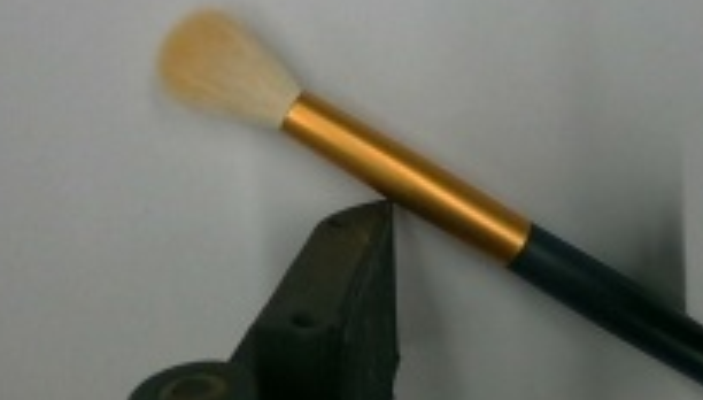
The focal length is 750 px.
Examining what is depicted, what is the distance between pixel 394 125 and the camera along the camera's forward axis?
0.341ft

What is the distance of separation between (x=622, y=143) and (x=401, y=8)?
3.6 centimetres

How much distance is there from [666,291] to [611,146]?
0.077 feet

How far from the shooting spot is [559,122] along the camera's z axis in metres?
0.10

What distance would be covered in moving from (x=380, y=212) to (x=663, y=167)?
41 mm

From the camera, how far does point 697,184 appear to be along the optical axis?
0.336 feet

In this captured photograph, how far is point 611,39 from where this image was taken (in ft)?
0.33

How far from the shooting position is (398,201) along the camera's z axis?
102mm

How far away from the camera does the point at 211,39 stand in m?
0.10

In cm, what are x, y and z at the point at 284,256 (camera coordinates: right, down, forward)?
(-0.9, 0.8, 10.7)

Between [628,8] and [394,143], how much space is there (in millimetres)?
38

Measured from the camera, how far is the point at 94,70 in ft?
0.34

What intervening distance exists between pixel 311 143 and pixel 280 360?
0.04 meters

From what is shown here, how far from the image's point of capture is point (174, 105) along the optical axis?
105mm

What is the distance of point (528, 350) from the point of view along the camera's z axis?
10.7 cm

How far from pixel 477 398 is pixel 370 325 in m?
0.04

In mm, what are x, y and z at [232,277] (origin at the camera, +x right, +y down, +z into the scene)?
(-16, 11, 108)

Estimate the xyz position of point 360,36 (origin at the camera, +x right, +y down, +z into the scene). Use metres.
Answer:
(0.002, -0.022, 0.103)
